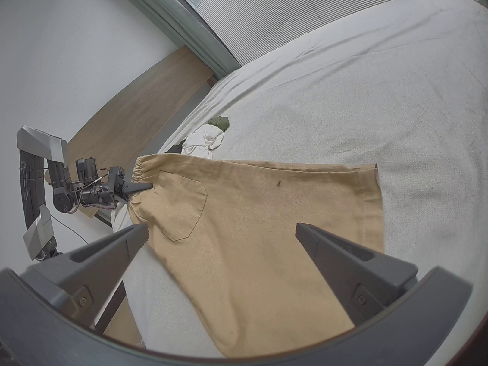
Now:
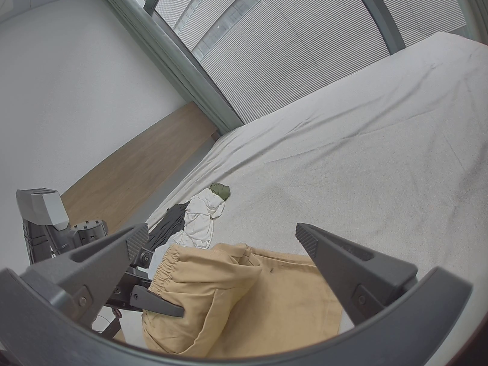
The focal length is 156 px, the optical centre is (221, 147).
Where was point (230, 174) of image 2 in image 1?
[229, 108]
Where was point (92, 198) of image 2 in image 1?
[88, 153]
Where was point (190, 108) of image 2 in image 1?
[183, 53]
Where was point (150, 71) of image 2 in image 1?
[137, 18]
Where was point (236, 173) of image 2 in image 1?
[236, 105]
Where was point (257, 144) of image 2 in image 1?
[256, 77]
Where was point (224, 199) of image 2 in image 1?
[223, 130]
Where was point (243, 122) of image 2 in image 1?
[241, 64]
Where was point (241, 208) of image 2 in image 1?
[242, 134]
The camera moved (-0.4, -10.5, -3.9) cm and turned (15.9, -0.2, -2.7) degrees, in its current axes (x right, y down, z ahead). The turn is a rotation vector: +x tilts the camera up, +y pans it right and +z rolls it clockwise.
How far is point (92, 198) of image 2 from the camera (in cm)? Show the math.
Match in image 1: (88, 153)
Lens distortion: too large to triangulate
Depth ≈ 77.8 cm
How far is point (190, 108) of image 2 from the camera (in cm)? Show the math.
Match in image 1: (183, 53)
Lens distortion: too large to triangulate
Depth ≈ 146.8 cm
